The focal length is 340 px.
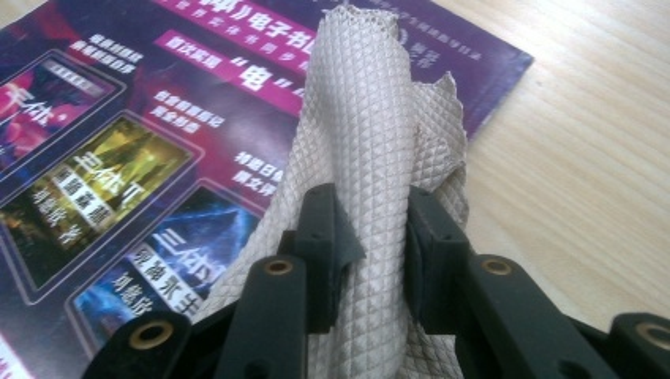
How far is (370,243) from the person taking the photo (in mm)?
77

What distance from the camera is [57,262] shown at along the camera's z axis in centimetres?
11.1

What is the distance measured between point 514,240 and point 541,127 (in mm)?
52

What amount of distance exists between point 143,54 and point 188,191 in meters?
0.07

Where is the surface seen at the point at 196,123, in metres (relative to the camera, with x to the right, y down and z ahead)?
(-0.053, -0.025, 0.132)

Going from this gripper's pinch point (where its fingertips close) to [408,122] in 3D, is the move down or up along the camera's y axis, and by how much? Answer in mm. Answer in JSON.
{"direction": "up", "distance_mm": 24}

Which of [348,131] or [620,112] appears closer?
[348,131]

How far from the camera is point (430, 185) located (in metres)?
0.10

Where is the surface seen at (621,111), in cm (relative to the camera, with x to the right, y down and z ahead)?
(12.1, -3.3, 14.3)

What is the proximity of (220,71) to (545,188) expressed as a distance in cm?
13.7

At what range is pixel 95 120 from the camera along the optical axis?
133 millimetres

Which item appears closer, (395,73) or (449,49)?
(395,73)

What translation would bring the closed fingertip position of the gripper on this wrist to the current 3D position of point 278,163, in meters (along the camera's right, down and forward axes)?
(-0.029, -0.016, 0.013)

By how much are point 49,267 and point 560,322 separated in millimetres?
140

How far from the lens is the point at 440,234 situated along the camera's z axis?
6.9 cm

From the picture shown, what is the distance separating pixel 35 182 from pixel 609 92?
23.1 centimetres

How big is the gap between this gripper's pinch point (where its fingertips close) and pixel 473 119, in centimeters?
6.1

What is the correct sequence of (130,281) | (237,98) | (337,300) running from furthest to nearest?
(237,98)
(130,281)
(337,300)

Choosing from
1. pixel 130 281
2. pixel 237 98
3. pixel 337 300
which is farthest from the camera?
pixel 237 98

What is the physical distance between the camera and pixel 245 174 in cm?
12.4

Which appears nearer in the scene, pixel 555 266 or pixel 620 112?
pixel 555 266

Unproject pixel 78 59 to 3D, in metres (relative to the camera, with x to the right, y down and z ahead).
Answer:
(-0.109, -0.056, 0.145)

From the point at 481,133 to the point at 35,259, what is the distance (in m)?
0.17

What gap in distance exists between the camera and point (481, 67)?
14.5 centimetres

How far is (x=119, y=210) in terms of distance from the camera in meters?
0.12

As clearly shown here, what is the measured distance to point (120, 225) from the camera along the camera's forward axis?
11.6 centimetres

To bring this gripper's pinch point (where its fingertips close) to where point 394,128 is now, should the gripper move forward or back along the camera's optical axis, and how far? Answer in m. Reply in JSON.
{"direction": "back", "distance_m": 0.027}
